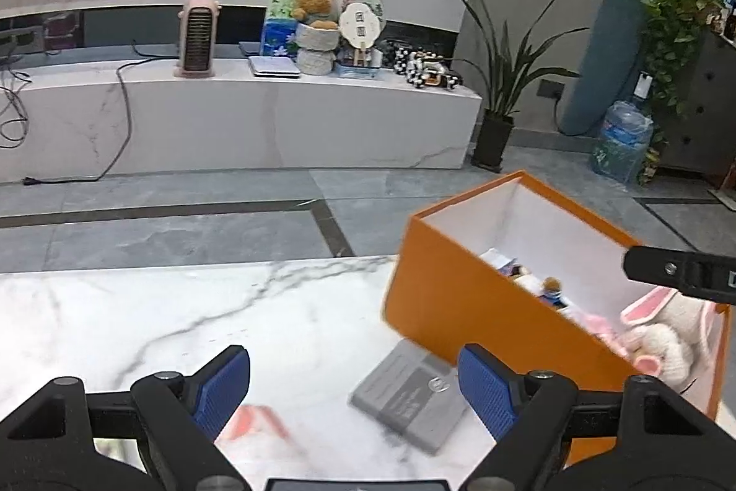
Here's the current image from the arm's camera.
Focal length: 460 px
Answer up or down. In the frame, which way is the orange container seen at (454,301) from the flat grey box seen at (411,403)?
Options: down | up
up
Is the width of the flat grey box seen at (411,403) too great for fingers that open to 5 centimeters?
Options: No | Yes
Yes
